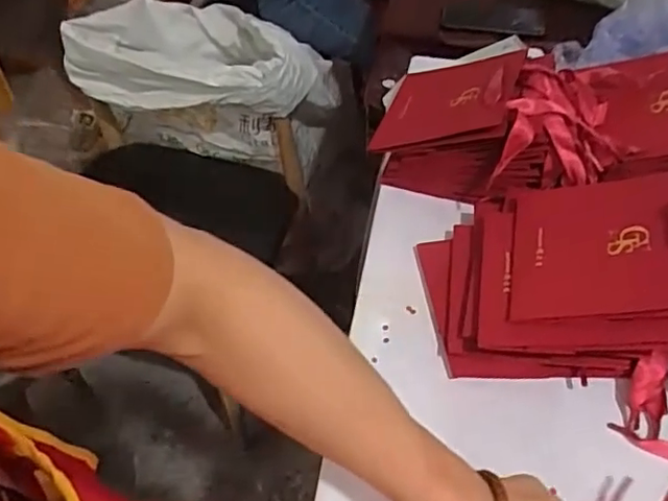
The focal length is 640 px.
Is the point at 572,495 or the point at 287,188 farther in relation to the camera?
the point at 287,188

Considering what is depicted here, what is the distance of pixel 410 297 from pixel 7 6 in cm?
136.8

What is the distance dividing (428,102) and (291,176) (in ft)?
2.39

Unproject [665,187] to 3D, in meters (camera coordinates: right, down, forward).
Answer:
(0.264, -0.050, 0.499)

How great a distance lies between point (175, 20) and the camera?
4.663 ft

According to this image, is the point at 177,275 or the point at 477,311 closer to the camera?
the point at 177,275

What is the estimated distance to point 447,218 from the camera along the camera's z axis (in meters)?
0.63

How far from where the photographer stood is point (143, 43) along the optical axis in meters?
1.32

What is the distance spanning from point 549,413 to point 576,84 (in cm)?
34.4

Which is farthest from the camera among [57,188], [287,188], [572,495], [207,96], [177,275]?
[287,188]

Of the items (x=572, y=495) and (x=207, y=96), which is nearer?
(x=572, y=495)

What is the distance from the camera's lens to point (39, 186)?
0.783ft

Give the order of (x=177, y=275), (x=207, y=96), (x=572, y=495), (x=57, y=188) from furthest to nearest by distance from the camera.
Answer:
(x=207, y=96)
(x=572, y=495)
(x=177, y=275)
(x=57, y=188)

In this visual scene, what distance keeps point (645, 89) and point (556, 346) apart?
324 millimetres

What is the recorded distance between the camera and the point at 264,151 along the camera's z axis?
1.32m

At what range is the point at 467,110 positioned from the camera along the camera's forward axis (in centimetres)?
61.2

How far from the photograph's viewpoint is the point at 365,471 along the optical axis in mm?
343

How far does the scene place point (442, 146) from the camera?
0.61 metres

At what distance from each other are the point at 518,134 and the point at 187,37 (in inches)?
40.68

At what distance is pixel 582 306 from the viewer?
46.3 cm

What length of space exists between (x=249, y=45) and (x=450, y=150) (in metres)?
0.85

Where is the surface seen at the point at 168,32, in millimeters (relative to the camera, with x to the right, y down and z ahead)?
(-349, -460, 1355)

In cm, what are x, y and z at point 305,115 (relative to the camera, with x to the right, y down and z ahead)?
(-6.7, -31.5, 148.4)
